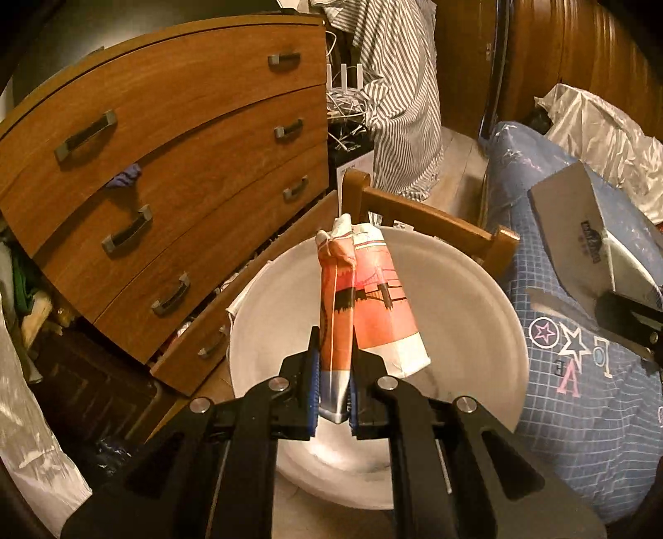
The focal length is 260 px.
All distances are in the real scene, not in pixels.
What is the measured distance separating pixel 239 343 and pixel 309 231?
0.652 m

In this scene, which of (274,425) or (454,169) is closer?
(274,425)

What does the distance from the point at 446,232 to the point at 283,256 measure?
206mm

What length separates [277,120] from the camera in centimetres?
49.8

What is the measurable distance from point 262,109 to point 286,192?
0.247 metres

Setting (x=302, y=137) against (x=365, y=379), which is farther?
(x=302, y=137)

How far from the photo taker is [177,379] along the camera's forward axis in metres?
0.517

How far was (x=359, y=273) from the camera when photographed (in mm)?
126

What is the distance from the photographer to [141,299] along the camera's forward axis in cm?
38.5

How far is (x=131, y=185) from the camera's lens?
28.6cm

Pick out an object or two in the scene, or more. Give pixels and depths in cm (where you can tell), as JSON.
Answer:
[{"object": "wooden chair", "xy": [431, 220], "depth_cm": 30.3}, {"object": "blue checked cover", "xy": [580, 373]}, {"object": "squashed orange paper cup", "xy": [365, 299], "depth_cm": 12.2}, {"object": "white round bin", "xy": [468, 290], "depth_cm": 22.5}]

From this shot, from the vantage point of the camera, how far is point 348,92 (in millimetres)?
894

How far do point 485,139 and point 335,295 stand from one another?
2629 millimetres

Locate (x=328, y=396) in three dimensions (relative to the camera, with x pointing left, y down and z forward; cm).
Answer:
(0.2, 4.2, 8.1)

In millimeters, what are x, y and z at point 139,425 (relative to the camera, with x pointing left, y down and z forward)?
(558, 433, 471)

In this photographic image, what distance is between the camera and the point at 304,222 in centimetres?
76.5

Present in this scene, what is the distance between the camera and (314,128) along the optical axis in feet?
2.048

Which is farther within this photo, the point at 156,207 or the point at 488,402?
the point at 156,207
